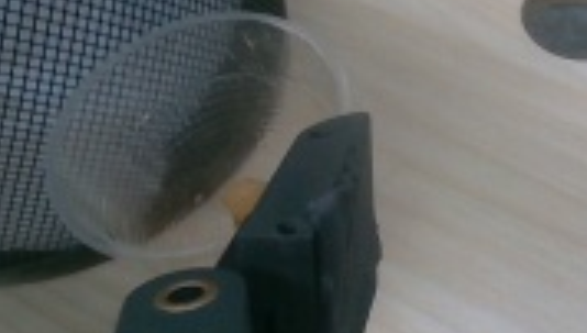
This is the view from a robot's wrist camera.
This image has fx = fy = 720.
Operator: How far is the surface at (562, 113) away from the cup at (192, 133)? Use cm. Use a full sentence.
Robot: The estimated distance from the cup at (192, 133) to the surface at (562, 113) is 13.6 cm.
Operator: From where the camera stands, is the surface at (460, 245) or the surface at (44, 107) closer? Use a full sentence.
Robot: Of the two, the surface at (460, 245) and the surface at (44, 107), the one nearest the camera is the surface at (44, 107).
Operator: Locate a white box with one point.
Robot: This image doesn't seem to have a white box in it.
